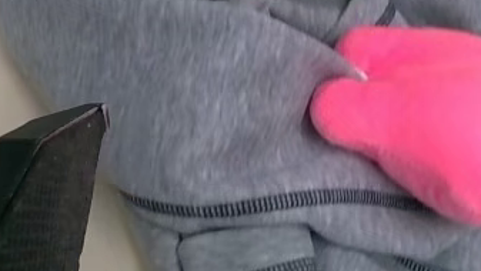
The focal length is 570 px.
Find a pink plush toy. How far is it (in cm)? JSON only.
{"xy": [417, 116], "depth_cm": 21.7}
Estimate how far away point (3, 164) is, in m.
0.071
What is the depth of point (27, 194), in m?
0.068
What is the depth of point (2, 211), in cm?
6.3
